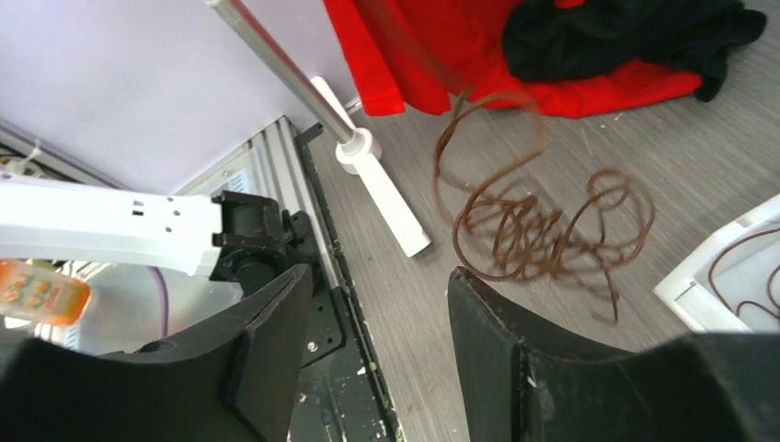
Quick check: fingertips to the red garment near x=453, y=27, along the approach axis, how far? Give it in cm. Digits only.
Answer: 30.6
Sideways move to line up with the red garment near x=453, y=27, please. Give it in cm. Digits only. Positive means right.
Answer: 7.0
